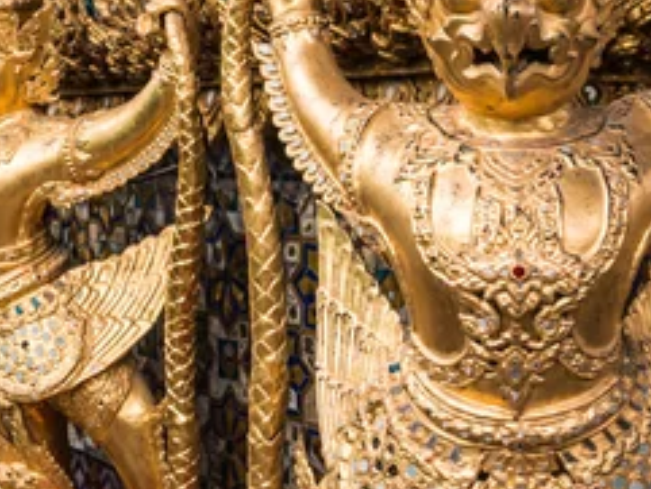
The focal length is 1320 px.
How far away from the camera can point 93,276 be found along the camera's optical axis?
1133mm

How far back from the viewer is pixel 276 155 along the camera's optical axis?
1158 mm

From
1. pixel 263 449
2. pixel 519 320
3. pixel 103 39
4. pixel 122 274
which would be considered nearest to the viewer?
pixel 519 320

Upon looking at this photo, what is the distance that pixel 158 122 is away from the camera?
3.46 ft

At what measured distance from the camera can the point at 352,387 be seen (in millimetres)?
867

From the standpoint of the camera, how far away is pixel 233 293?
1266mm

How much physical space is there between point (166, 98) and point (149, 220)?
39 centimetres

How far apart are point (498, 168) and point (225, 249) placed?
0.58 meters

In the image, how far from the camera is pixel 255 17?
1.02 m

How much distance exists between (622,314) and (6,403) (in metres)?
0.60

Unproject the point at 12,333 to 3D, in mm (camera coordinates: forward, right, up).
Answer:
(1118, -266, -75)

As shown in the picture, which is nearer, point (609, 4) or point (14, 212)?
point (609, 4)

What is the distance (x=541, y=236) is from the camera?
2.33ft

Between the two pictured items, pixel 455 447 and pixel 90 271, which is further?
pixel 90 271

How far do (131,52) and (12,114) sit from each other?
0.22 metres

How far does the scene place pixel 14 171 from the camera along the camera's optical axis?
1101 mm

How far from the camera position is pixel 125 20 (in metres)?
1.31

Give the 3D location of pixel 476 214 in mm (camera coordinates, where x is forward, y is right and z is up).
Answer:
(720, 81, 16)

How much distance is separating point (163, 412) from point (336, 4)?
1.21 ft

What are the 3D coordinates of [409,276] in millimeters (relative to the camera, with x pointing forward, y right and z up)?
(770, 48, -18)

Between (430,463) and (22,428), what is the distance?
506 mm

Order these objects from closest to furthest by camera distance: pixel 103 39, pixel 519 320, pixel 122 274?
pixel 519 320 → pixel 122 274 → pixel 103 39

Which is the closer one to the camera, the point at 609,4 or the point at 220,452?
the point at 609,4
